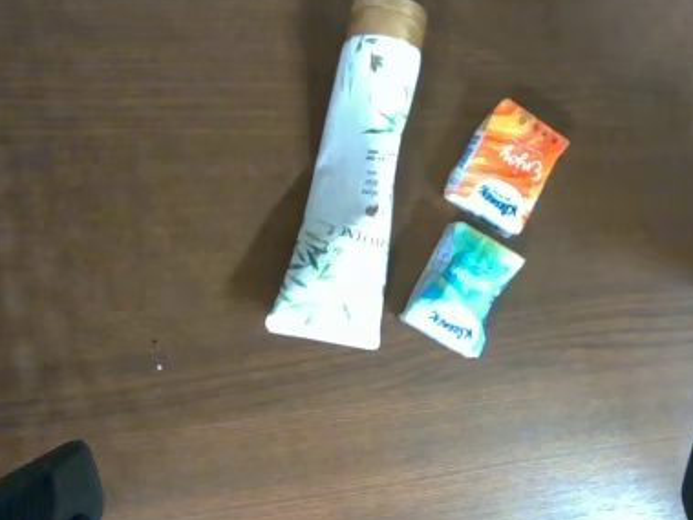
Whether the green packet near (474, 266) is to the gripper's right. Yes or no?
Yes.
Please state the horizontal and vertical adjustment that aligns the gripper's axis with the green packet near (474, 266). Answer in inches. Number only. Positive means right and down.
1.9, 3.6
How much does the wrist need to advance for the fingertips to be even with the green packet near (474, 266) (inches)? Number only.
10.1
